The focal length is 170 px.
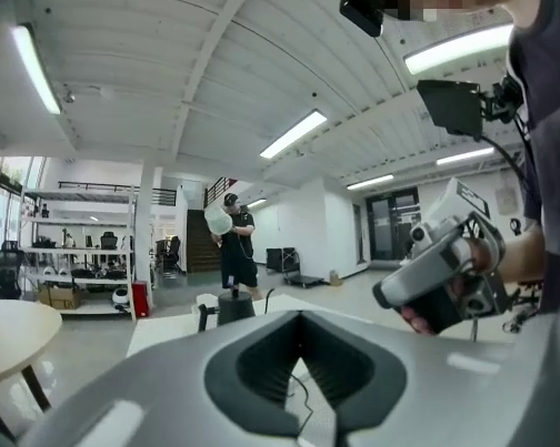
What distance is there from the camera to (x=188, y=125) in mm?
2196

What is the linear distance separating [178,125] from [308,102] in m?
1.763

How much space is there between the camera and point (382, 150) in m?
2.909

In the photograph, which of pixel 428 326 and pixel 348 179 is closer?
pixel 428 326

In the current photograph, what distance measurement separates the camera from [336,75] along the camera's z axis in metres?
1.436

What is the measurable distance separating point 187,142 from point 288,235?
3.567m

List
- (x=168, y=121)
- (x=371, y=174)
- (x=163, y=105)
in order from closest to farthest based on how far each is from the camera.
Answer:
(x=163, y=105)
(x=168, y=121)
(x=371, y=174)

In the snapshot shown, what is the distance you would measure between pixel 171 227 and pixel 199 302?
8.120 metres

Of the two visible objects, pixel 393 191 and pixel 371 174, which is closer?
pixel 371 174

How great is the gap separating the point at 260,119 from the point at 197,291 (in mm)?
3437

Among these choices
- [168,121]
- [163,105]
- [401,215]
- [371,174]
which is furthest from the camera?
[401,215]

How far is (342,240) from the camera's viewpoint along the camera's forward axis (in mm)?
4360

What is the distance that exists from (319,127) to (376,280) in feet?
12.484

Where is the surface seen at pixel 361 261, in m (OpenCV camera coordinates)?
(2.679, 1.252, 5.052)

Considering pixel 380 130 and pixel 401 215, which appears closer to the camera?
pixel 380 130

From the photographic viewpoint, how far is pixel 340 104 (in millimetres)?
1869

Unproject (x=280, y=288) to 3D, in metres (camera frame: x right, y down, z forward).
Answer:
(-0.001, 1.541, 3.774)

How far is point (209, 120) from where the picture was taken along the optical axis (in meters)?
2.153

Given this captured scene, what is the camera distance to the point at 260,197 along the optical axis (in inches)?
225.21

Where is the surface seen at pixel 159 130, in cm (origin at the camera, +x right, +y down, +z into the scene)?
(-192.8, -147.0, 218.3)

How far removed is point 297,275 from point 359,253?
228.9cm

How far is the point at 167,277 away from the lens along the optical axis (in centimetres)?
402.4

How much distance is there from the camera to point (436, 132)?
6.625 feet
